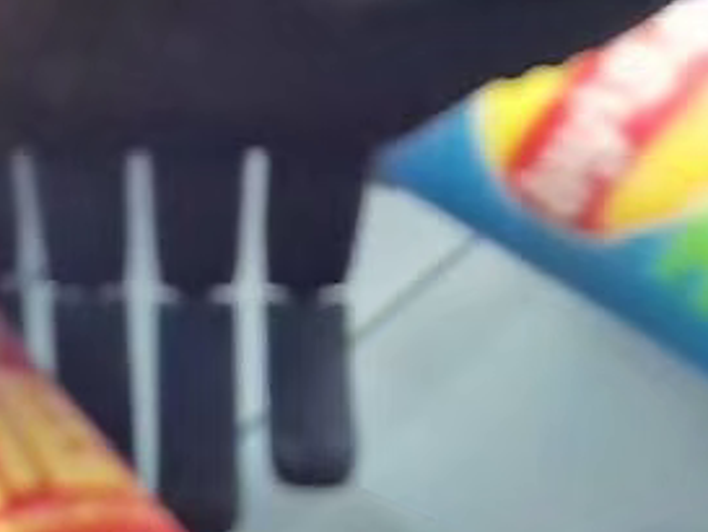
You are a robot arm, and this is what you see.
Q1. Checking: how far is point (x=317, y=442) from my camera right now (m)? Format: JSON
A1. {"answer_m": 0.113}

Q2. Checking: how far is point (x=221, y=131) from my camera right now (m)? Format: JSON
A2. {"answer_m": 0.068}

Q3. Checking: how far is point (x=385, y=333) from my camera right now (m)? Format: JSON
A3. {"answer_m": 0.311}

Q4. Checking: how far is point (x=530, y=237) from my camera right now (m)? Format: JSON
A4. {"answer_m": 0.172}

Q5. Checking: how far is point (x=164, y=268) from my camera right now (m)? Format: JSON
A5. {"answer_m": 0.104}

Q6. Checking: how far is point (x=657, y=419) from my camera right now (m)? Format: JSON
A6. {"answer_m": 0.291}

